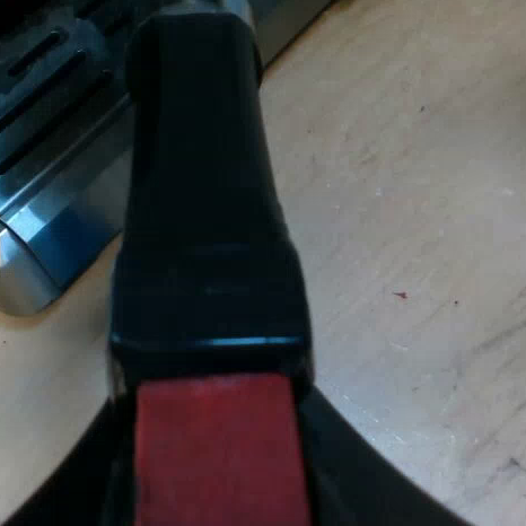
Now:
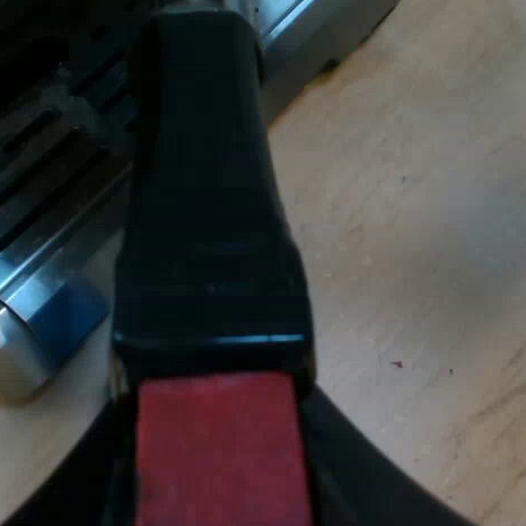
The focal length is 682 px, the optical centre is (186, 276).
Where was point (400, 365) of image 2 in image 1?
[404, 296]
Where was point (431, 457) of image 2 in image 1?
[430, 387]
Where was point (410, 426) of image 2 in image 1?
[410, 356]
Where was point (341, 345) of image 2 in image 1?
[345, 276]
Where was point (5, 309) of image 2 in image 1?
[6, 230]
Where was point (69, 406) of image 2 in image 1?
[74, 329]
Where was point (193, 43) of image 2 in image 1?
moved
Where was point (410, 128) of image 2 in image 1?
[432, 55]
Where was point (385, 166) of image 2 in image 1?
[403, 95]
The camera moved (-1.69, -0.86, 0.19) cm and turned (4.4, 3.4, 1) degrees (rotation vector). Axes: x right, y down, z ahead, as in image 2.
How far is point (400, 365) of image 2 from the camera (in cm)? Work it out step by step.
Same point in image 1: (404, 296)
Lens distortion: small
Without the rotation = (404, 296) rotated by (-4.4, -3.4, -1) degrees = (362, 344)
Disparity in x = 362 - 400 = -38 px
Pixels from centre = 362 - 186 = 176 px
Depth = (focal length * move right - pixels from centre * move ahead) / disparity = (682 * (-1.69) - 176 * 0.19) / (-38) = (-1152.58 - 33.44) / (-38) = -1186.02 / (-38) = 31.2 cm
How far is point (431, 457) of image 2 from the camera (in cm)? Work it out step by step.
Same point in image 1: (430, 387)
Lens distortion: small
Without the rotation = (430, 387) rotated by (-4.4, -3.4, -1) degrees = (391, 435)
Disparity in x = 391 - 431 = -40 px
Pixels from centre = 391 - 186 = 205 px
Depth = (focal length * move right - pixels from centre * move ahead) / disparity = (682 * (-1.69) - 205 * 0.19) / (-40) = (-1152.58 - 38.95) / (-40) = -1191.53 / (-40) = 29.8 cm
